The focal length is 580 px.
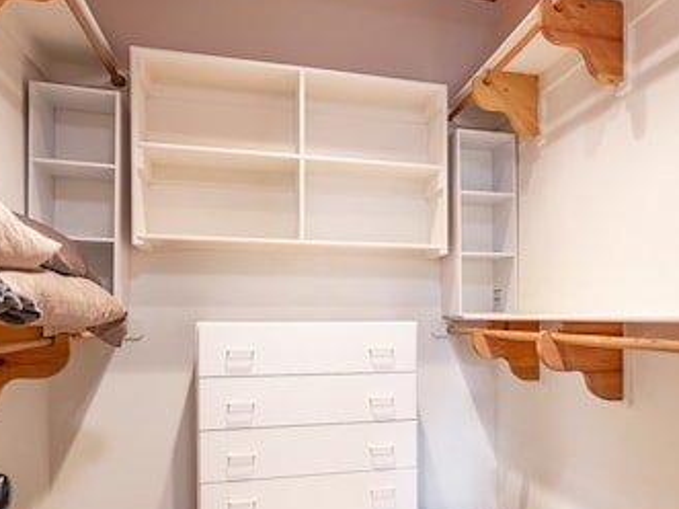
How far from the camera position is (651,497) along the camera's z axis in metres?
1.44

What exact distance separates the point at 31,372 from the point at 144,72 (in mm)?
1188

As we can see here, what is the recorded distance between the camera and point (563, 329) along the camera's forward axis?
1.82m

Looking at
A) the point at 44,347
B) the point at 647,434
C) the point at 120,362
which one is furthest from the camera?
the point at 120,362

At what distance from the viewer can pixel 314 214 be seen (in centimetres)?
264

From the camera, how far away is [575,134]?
198cm

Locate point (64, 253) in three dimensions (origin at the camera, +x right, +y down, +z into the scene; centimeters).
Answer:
(-77, 1, 189)

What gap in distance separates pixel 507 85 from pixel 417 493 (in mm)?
1740

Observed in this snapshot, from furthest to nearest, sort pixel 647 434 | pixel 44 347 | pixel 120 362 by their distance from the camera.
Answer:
1. pixel 120 362
2. pixel 44 347
3. pixel 647 434

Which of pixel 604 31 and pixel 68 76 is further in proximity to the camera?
pixel 68 76

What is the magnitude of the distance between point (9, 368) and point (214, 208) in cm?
106

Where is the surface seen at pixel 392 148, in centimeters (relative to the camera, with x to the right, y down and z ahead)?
(26, -48, 271)

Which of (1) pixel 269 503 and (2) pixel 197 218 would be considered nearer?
(1) pixel 269 503

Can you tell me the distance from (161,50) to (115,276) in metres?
0.88

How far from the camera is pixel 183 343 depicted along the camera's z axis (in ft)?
8.44

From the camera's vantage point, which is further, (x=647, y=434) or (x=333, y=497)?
(x=333, y=497)

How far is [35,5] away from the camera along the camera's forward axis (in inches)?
84.9

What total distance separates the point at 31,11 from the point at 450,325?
188 cm

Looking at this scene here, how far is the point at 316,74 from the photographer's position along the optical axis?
8.06 feet

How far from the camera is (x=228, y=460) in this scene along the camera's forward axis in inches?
85.0

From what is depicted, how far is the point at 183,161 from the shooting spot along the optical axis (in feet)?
8.34

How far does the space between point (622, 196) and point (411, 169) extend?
102 cm

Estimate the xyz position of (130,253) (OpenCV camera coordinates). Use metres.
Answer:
(-0.81, 0.01, 2.57)
